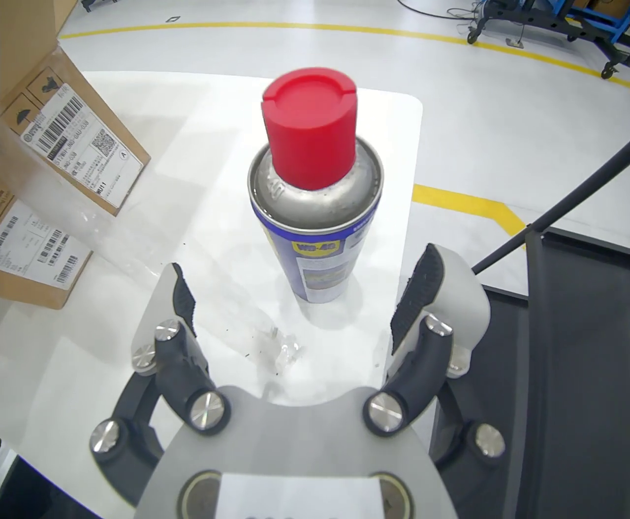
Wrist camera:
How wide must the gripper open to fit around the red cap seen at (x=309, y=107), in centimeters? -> Approximately 3.0 cm.
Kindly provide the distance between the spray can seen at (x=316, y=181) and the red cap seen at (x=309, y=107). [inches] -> Close to 1.0 in.
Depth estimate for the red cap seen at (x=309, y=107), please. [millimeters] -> Close to 76 mm.
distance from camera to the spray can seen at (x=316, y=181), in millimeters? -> Its depth is about 92 mm.
